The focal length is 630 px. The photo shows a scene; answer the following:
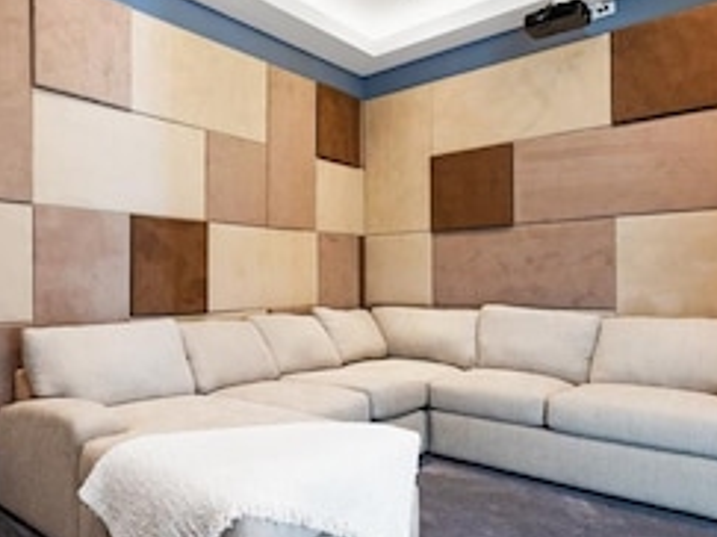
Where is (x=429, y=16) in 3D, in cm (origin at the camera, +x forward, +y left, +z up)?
(505, -40, 189)

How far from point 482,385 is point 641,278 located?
4.12 ft

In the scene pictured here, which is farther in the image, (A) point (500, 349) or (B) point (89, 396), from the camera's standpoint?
(A) point (500, 349)

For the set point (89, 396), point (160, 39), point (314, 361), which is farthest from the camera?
point (314, 361)

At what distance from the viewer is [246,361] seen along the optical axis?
12.2 feet

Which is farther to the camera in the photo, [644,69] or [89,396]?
[644,69]

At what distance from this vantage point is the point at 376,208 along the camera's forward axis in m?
5.51

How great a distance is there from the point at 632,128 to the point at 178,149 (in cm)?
285

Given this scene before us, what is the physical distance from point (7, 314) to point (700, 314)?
3.94 meters

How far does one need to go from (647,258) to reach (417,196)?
1.63 m

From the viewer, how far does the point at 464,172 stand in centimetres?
507

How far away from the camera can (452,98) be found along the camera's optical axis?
5.14 meters

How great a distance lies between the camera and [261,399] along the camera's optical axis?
3.29m

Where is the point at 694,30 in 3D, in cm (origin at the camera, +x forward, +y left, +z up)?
(433, -182, 138)

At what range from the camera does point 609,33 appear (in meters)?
4.58

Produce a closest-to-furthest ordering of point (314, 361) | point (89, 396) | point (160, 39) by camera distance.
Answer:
point (89, 396)
point (160, 39)
point (314, 361)

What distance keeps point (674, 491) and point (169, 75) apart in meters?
3.39

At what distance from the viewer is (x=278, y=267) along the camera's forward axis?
461 centimetres

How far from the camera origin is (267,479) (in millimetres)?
1821

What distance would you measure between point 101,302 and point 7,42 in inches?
55.3

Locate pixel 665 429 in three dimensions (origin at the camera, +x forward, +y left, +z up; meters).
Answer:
(3.35, -1.31, -0.75)

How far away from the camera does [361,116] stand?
220 inches

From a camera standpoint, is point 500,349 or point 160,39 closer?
point 160,39
